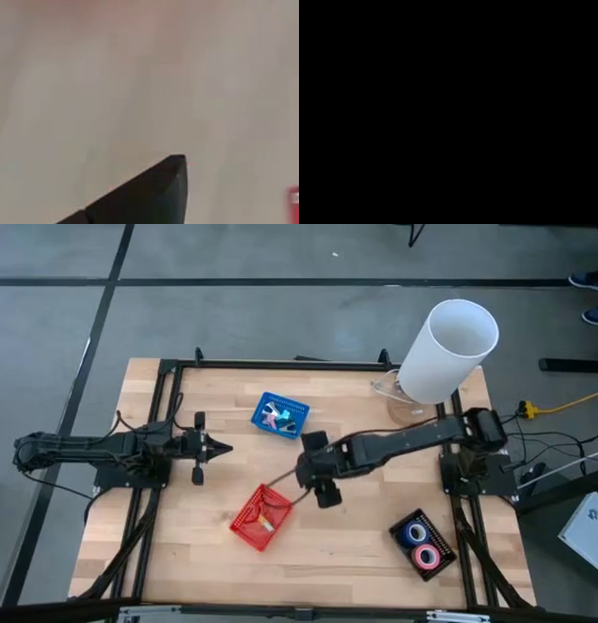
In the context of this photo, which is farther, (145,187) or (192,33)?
(192,33)

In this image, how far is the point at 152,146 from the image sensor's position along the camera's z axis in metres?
0.202

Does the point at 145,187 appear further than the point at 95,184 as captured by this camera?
No

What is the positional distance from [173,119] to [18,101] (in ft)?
0.212

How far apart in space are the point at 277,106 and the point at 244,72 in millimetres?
23

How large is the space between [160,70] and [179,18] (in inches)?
1.02

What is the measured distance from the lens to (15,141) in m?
0.198

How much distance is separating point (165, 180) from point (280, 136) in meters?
0.129

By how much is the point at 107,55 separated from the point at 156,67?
0.021 metres

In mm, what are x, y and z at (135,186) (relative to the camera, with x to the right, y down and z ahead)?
(-2, 14, 89)

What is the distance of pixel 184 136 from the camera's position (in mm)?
203

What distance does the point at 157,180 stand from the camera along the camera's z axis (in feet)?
0.300

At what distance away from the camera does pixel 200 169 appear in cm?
20.3

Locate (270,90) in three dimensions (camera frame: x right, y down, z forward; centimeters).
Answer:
(5.8, -1.0, 20.5)

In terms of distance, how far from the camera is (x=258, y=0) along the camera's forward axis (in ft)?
0.675

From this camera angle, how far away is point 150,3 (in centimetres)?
20.3

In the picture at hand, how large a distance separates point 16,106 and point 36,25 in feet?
0.114

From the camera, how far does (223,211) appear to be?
203 millimetres

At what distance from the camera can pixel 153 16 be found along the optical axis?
0.203m

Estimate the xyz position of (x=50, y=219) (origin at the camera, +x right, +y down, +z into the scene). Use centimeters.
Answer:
(-4.0, 4.5, 19.9)

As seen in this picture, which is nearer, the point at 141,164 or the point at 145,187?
the point at 145,187
